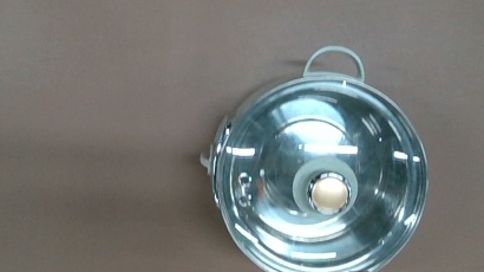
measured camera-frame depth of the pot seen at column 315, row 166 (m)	0.493
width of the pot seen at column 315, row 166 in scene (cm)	24.6
